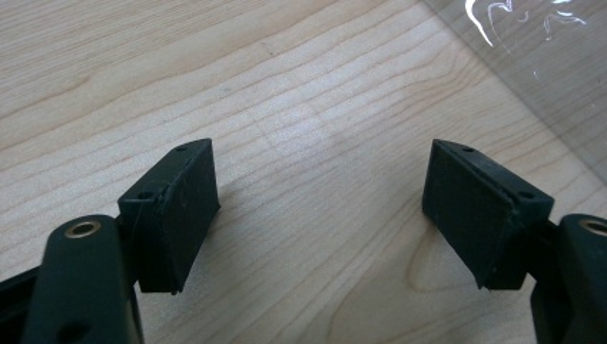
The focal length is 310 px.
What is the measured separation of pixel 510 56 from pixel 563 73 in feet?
0.07

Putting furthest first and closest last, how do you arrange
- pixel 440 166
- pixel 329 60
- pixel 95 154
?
1. pixel 329 60
2. pixel 95 154
3. pixel 440 166

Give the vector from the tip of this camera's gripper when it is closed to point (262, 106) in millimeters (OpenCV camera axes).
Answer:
(-21, -21, 13)

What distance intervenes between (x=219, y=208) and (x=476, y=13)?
0.475 ft

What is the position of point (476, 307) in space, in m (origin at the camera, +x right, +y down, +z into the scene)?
(0.052, 0.041, 0.093)

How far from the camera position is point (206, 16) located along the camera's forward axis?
14.0 centimetres

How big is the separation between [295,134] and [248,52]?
4.5 cm

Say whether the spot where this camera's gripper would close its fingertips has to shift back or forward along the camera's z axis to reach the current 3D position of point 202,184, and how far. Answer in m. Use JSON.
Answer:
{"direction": "back", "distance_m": 0.024}

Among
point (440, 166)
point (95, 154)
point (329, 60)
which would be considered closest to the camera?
point (440, 166)

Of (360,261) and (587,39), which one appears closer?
(360,261)

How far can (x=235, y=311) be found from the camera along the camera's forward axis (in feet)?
0.30

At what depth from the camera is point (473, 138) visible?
117 millimetres

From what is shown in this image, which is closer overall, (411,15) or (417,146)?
(417,146)

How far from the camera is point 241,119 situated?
0.12m

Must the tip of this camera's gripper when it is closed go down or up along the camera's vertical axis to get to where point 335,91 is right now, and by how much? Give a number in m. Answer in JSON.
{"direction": "up", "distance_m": 0.028}

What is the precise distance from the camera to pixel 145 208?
2.42 inches

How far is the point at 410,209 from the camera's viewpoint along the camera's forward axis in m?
0.10

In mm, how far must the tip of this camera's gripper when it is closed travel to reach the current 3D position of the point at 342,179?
12

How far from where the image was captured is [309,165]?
111mm

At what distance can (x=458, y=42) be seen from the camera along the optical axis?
0.14 metres

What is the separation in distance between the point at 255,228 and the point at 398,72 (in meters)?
0.09

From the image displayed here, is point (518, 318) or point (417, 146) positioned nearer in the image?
point (518, 318)

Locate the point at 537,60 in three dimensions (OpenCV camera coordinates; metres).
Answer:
(0.102, -0.048, 0.134)

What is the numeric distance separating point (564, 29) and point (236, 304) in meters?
0.18

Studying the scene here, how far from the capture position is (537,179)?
11.1 centimetres

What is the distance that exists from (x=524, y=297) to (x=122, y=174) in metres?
0.14

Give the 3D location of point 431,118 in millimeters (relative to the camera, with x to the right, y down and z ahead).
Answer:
(50, -21, 121)
